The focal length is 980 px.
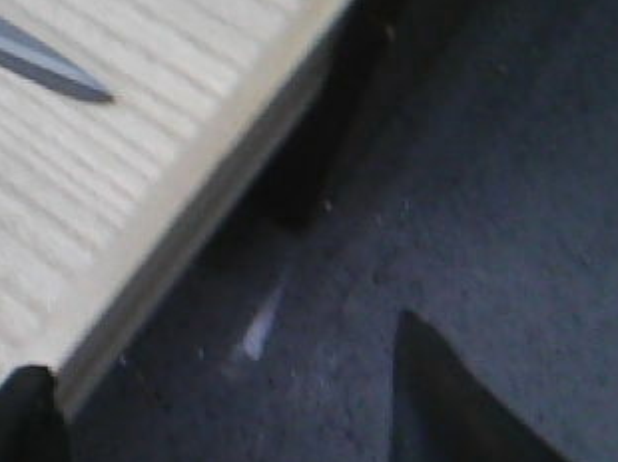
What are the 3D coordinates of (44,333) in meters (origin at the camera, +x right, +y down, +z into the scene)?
(-0.056, 0.022, 0.207)

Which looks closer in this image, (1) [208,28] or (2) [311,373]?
(1) [208,28]

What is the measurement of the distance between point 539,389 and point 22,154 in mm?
230

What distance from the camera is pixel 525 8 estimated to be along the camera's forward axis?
46.8 centimetres

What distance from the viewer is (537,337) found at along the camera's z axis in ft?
1.339

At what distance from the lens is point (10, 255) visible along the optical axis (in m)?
0.256

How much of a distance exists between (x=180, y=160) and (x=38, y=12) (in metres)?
0.090

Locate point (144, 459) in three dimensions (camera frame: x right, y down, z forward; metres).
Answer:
(-0.060, 0.083, 0.363)

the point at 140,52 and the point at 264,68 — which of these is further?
the point at 140,52

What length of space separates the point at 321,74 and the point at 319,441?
15.6 cm

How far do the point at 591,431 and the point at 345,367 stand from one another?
0.096 m

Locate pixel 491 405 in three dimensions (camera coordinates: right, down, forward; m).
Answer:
(0.018, 0.017, 0.100)

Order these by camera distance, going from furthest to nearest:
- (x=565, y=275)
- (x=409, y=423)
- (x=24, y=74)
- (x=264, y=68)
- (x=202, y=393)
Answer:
1. (x=565, y=275)
2. (x=202, y=393)
3. (x=24, y=74)
4. (x=264, y=68)
5. (x=409, y=423)

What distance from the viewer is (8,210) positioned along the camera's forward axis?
26.0 centimetres

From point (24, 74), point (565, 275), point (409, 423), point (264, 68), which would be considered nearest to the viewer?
point (409, 423)

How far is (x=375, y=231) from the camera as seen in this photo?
0.413m

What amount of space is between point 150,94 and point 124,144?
0.67 inches

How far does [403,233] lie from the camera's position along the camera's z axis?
0.415 m

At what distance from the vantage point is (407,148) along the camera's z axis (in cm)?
43.1

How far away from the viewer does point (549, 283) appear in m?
0.417

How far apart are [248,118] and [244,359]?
0.560ft

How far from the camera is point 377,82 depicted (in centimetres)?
29.2

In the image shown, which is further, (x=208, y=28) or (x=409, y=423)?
(x=208, y=28)
